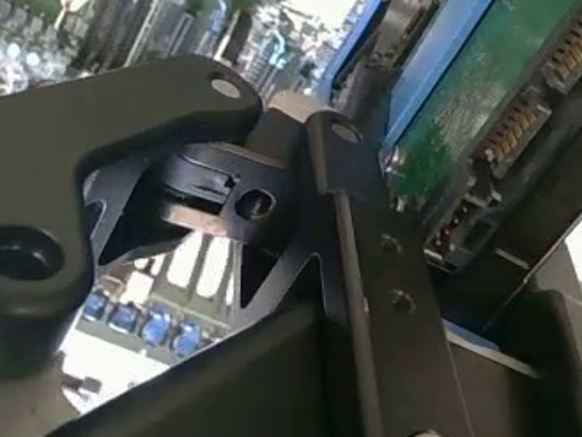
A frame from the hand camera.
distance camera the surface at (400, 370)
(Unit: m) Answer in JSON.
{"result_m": 0.074}
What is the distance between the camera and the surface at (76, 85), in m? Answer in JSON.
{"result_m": 0.095}
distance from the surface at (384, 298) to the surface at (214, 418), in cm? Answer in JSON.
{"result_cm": 2.4}
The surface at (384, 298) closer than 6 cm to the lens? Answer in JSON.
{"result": false}
